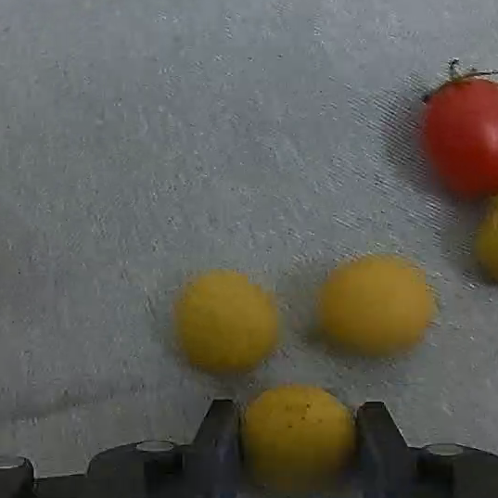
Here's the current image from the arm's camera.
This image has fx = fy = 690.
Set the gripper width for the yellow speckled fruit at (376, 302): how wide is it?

Around 28 mm

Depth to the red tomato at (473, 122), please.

Around 176 mm

